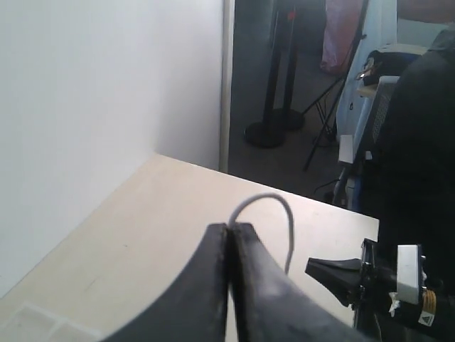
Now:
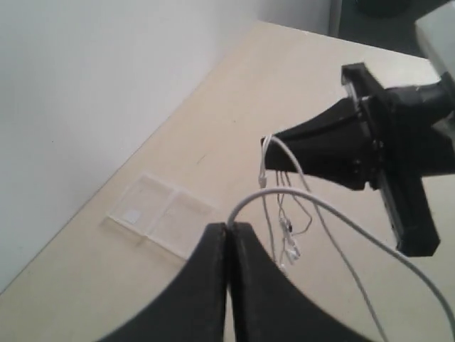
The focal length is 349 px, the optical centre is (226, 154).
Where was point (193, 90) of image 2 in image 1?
[87, 216]
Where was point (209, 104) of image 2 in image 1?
[102, 230]
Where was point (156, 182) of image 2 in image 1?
[38, 313]
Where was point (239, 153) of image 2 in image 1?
[128, 278]
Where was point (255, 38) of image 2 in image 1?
[150, 169]
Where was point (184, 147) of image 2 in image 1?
[72, 274]
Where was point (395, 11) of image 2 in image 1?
[274, 145]
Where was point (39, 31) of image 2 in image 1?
out of view
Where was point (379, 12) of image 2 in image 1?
[262, 145]
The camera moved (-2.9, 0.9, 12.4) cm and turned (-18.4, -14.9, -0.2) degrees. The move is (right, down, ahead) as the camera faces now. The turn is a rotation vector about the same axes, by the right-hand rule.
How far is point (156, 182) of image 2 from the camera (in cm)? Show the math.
Match in image 1: (38, 313)
Lens distortion: small
Without the rotation = (38, 313) rotated by (18.4, 14.9, 0.2) degrees = (153, 182)
Shift in x = 153 - 156 = -3 px, too small to triangulate
Depth ≈ 70.1 cm
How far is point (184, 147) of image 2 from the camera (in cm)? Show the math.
Match in image 1: (72, 274)
Lens distortion: small
Without the rotation = (72, 274) rotated by (18.4, 14.9, 0.2) degrees = (177, 152)
Shift in x = 177 - 184 = -7 px, too small to triangulate
Depth ≈ 74.5 cm
